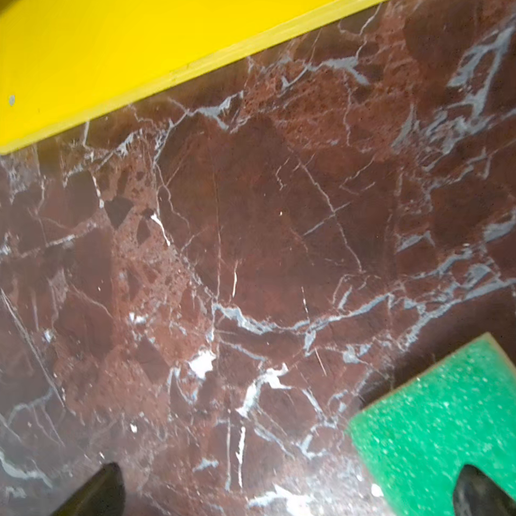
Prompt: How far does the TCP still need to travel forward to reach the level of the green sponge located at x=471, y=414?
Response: I'd say 3.7 cm.

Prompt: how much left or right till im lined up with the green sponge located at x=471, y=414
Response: Best guess: 6.9 cm to the right.

